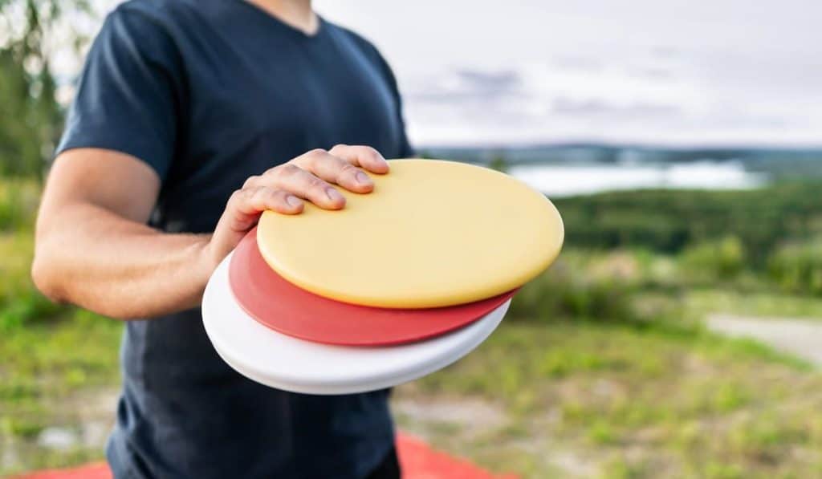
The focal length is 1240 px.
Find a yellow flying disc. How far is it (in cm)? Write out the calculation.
Position in the image: (417, 238)
Edge pixels: (260, 250), (560, 224)
Span in the image = √((560 - 260)² + (250 - 224)²) = 301 px
Physical span ≈ 22.4 cm
Distance = focal length × physical span / span in the image = 1240 × 22.4 / 301 = 92.3 cm
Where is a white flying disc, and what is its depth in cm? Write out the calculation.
Position in the image: (326, 358)
Edge pixels: (209, 338), (476, 346)
Span in the image = √((476 - 209)² + (346 - 338)²) = 267 px
Physical span ≈ 18.1 cm
Distance = focal length × physical span / span in the image = 1240 × 18.1 / 267 = 84.1 cm
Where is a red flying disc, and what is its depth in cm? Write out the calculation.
Position in the image: (332, 312)
Edge pixels: (231, 287), (500, 305)
Span in the image = √((500 - 231)² + (305 - 287)²) = 270 px
Physical span ≈ 18.8 cm
Distance = focal length × physical span / span in the image = 1240 × 18.8 / 270 = 86.3 cm
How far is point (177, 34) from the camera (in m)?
1.168
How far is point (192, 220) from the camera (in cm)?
118.7
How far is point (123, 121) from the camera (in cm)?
111.0
